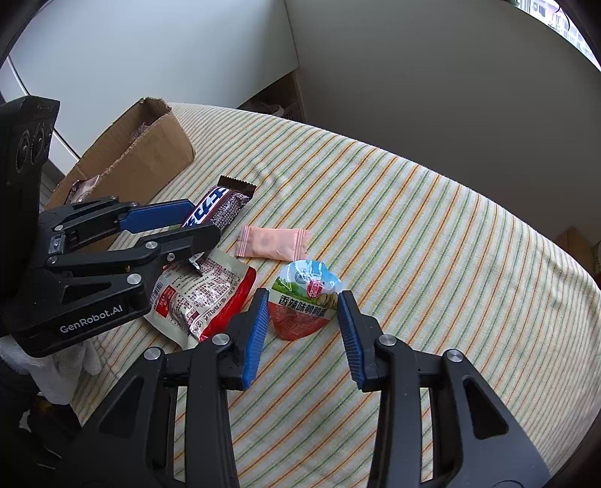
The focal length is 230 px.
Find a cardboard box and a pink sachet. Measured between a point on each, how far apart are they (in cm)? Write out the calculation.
Cardboard box: pixel (136, 168), depth ≈ 16.5 cm
Pink sachet: pixel (284, 244), depth ≈ 14.7 cm
Gap in the image plane ≈ 15.5 cm
Depth gap = 16.5 - 14.7 = 1.8 cm
Distance = √(gap in the image plane² + depth gap²) = √(15.5² + 1.8²) = 15.6 cm
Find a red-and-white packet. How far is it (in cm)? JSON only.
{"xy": [195, 305], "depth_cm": 12.7}
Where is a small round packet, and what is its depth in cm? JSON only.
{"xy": [303, 295], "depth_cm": 11.3}
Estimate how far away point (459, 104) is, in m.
0.377
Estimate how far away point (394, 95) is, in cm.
48.1
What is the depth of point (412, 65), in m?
0.380
